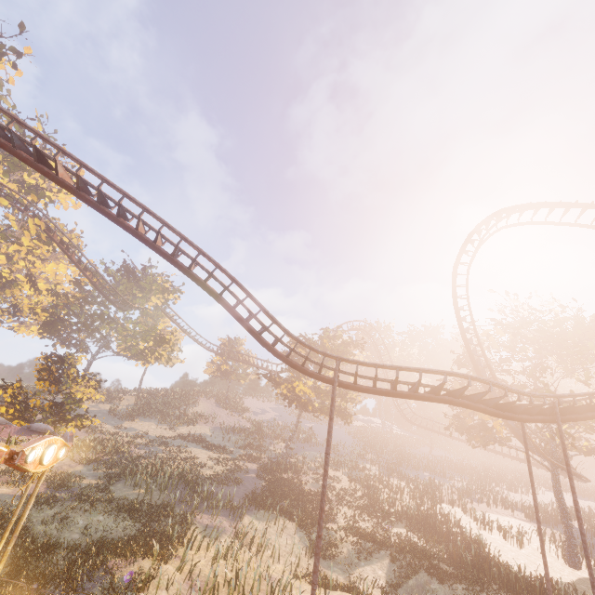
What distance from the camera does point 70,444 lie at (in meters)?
7.22

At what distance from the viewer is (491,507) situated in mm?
30719

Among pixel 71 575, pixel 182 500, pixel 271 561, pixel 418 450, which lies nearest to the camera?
pixel 71 575

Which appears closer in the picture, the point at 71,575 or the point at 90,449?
the point at 71,575

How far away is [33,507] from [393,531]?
74.1ft

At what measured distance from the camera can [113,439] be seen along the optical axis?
28812 mm

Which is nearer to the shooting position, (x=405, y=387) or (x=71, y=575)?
(x=71, y=575)

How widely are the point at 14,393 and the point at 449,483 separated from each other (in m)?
41.1

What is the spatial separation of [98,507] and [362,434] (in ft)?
148

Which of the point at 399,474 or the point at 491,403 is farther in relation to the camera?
the point at 399,474

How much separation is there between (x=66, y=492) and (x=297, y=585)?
43.8ft

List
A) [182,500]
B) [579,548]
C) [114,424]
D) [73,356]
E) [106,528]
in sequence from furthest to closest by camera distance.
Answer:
[114,424]
[579,548]
[73,356]
[182,500]
[106,528]

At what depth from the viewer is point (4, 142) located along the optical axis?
11898 millimetres

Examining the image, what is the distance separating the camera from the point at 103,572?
35.7 ft

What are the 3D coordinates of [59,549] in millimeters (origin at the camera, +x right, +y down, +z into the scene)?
(-9500, 10095, 11898)

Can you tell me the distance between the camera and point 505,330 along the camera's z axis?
26.8 metres

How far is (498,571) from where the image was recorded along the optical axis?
53.5 ft

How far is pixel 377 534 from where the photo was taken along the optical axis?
21.3 metres

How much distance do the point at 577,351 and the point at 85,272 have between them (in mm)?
45689

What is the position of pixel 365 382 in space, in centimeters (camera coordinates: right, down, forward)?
(1804, 2246, 7856)

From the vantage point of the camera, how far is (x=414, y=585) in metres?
15.2

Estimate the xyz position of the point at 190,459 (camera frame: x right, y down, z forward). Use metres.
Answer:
(-9.99, 15.10, 27.69)

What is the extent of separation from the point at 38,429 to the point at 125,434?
27395 mm
